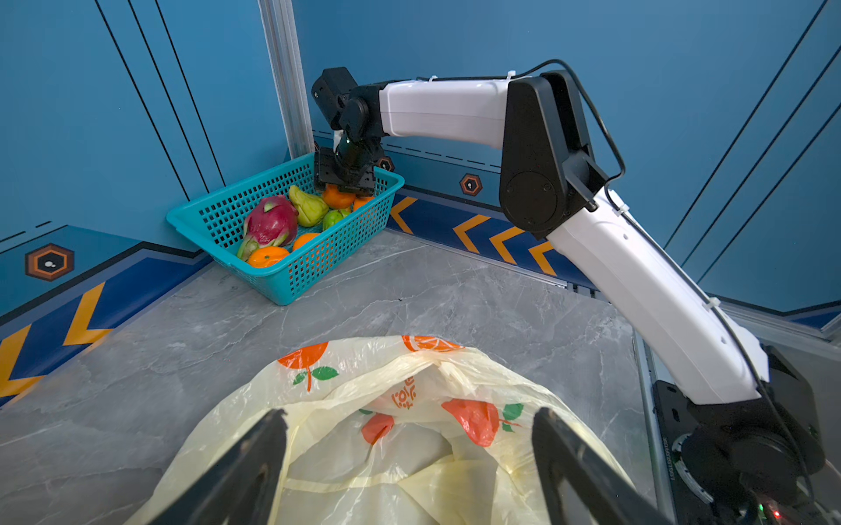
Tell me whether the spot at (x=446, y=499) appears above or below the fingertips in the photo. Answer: The spot at (x=446, y=499) appears below the fingertips in the photo.
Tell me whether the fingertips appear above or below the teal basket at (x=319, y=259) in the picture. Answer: The fingertips appear below the teal basket at (x=319, y=259) in the picture.
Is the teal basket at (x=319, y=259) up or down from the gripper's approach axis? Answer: To aim directly at the teal basket at (x=319, y=259), the end effector must shift, in its own frame, down.
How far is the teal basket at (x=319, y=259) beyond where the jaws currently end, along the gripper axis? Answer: I'd say 37.1 centimetres.
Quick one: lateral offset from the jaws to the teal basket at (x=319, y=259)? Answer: 14.4 centimetres to the left to line up with the teal basket at (x=319, y=259).
